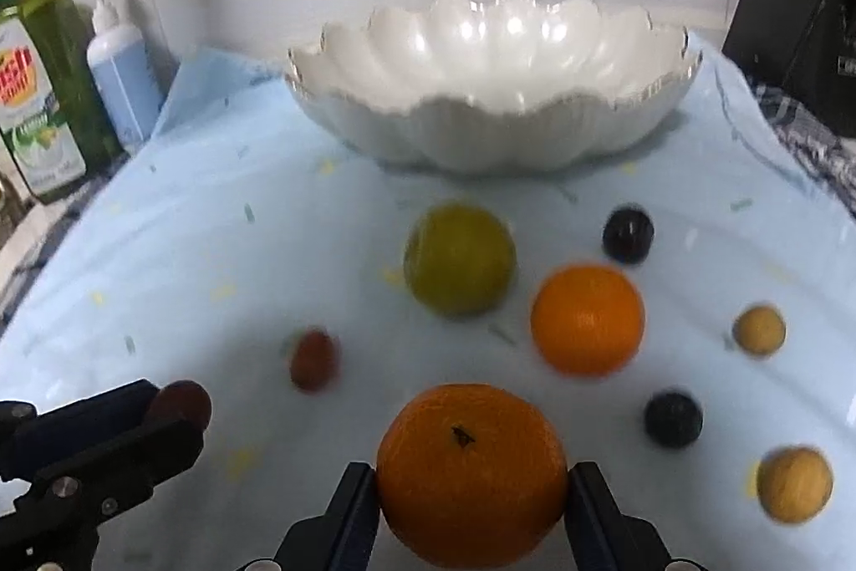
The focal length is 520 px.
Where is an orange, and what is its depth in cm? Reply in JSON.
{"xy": [471, 463], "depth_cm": 10.6}
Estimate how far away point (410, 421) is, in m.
0.12
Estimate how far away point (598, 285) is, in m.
0.19
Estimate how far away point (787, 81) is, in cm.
35.2
